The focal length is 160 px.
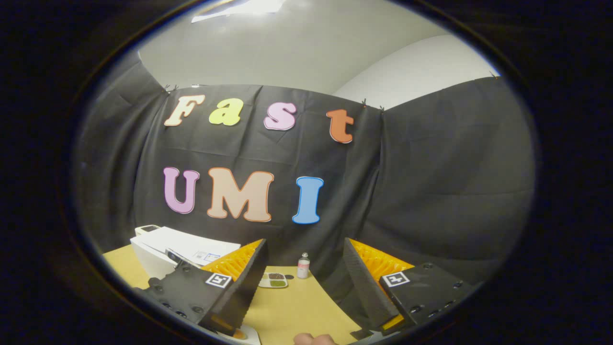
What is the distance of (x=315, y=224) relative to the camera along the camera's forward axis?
83.9 centimetres

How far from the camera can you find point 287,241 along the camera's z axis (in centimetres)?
78.8

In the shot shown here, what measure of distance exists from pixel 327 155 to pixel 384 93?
0.99 metres

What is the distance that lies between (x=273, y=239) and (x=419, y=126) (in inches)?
42.51

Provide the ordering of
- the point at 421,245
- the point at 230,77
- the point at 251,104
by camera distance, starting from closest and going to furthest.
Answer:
the point at 421,245 → the point at 251,104 → the point at 230,77

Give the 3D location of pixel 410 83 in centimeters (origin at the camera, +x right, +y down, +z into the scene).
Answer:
(85.9, -88.2, 84.6)

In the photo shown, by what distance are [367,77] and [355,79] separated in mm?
324

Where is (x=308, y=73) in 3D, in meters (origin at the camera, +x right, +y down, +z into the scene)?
(0.005, -1.728, 1.823)

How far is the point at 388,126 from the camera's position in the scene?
88.0 centimetres

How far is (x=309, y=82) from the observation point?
2041mm

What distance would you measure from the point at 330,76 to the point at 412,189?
216.3 centimetres

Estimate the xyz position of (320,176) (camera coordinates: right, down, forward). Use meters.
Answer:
(0.072, 0.002, 0.856)

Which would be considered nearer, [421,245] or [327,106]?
[421,245]

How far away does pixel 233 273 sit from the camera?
0.252ft

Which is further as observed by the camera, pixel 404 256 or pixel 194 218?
pixel 194 218

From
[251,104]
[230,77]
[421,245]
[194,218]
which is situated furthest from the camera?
[230,77]

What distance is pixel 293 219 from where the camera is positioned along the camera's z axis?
0.80 metres

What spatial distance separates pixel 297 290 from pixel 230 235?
475 millimetres

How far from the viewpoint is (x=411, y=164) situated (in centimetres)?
66.8

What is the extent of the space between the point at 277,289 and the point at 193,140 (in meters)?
1.00

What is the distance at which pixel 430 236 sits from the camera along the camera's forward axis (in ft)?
1.50

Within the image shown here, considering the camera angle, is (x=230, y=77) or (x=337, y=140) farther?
(x=230, y=77)

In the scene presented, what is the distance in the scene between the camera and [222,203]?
28.19 inches
